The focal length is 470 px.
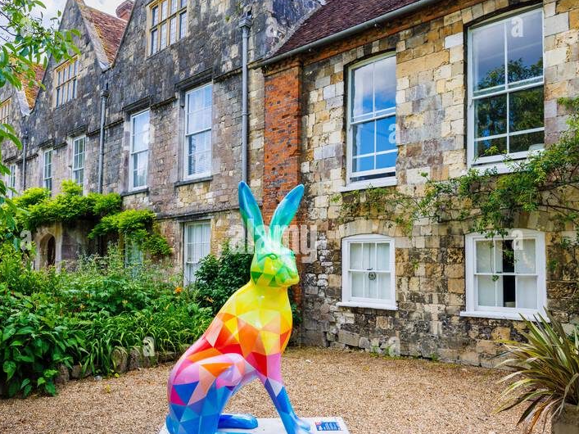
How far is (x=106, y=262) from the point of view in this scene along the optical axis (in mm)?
12722

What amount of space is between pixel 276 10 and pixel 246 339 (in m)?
10.8

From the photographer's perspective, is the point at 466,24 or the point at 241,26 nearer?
the point at 466,24

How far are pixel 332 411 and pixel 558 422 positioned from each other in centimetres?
244

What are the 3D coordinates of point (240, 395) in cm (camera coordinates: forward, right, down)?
(635, -69, 252)

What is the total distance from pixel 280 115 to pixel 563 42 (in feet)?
18.9

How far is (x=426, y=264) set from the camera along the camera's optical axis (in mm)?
8820

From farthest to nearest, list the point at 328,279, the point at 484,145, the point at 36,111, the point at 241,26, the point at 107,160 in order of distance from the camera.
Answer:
1. the point at 36,111
2. the point at 107,160
3. the point at 241,26
4. the point at 328,279
5. the point at 484,145

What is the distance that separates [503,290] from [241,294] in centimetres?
580

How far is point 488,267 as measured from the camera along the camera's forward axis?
27.0 feet

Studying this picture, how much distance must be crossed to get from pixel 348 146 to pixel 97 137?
11.3m

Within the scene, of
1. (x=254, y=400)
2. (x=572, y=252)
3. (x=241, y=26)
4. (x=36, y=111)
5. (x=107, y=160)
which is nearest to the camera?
(x=254, y=400)

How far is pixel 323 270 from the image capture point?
10.4 meters

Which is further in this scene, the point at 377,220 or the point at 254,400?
the point at 377,220

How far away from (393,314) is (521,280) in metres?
2.38

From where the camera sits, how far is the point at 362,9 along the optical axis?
11.0m

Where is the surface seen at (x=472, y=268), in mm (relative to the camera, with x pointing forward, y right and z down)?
(8338, 3181, 943)

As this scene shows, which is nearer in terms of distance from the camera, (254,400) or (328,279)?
(254,400)

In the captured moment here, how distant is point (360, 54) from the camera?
10.5 m

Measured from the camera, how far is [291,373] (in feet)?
25.0

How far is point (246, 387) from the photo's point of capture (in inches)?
272

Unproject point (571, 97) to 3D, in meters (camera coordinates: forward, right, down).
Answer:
(7.66, 4.25, -1.75)

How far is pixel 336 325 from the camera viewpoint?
1003cm
